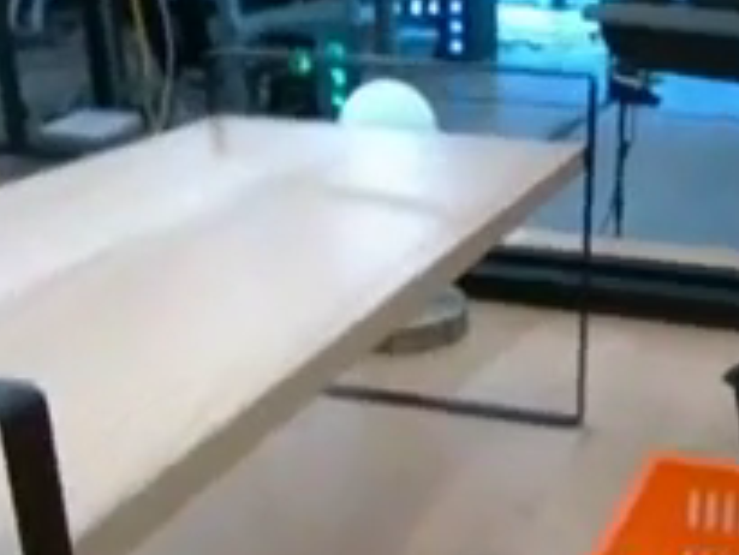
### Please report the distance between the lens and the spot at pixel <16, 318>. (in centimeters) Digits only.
36

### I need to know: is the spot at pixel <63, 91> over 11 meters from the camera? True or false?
false

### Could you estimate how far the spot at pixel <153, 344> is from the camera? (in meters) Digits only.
0.33

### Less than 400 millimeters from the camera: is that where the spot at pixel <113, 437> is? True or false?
true

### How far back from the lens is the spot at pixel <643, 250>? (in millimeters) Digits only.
914

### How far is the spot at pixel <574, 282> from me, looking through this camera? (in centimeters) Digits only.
81

